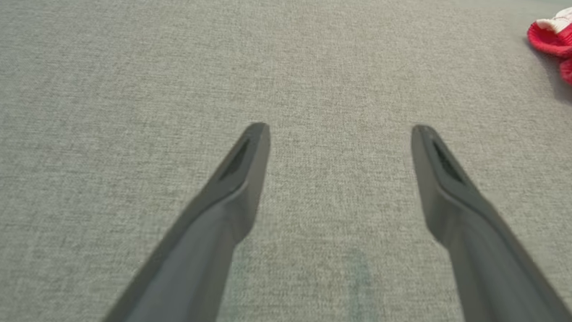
### The spot at [305, 2] from the spot at [199, 304], distance?
(A) 42.7 cm
(B) 14.8 cm
(C) 25.1 cm
(D) 72.5 cm
C

### I wonder if the spot at [100, 35] is further away from the camera than the spot at [305, 2].
(A) No
(B) Yes
A

### Check which of the spot at [500, 54] and the spot at [437, 161] is farther from the camera.
(A) the spot at [437, 161]
(B) the spot at [500, 54]
B

### Between the spot at [396, 62] and the spot at [199, 304], which is further from where the shot was taken?
(A) the spot at [396, 62]
(B) the spot at [199, 304]
A

